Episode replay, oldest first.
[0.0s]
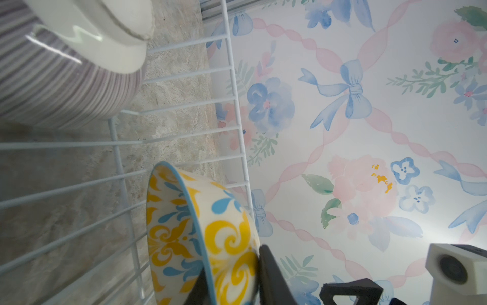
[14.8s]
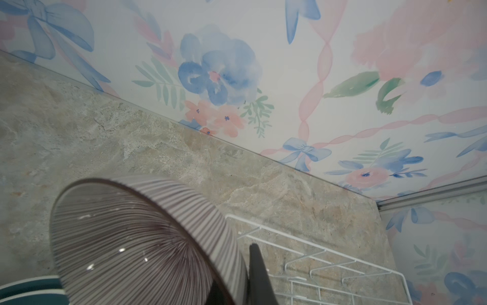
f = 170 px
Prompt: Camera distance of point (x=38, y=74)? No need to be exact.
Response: 307 mm.

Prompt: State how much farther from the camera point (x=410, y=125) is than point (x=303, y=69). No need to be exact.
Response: 85 mm.

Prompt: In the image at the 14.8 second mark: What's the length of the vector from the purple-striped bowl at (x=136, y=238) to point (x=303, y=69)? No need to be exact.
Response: 322 mm.

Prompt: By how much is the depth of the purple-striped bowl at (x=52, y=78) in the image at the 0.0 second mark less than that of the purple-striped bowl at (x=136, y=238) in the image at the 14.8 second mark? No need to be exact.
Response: 39 mm.

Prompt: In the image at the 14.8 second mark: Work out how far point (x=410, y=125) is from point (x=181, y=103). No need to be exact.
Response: 517 mm.

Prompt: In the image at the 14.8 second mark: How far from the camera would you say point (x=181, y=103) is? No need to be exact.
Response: 375 mm.

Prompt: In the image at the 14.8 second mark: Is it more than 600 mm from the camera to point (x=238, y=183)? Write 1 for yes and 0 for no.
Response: 0

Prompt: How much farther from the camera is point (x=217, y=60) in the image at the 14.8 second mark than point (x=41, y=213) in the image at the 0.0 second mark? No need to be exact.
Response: 190 mm.

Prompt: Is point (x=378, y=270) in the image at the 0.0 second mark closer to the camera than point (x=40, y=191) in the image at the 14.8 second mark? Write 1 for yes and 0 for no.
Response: 0

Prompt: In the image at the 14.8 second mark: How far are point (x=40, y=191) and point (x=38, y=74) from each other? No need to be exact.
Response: 208 mm.

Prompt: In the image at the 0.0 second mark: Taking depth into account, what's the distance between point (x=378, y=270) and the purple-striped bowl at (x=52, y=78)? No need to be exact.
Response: 690 mm.

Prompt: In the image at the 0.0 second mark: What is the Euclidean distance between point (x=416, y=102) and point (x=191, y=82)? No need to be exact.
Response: 540 mm.

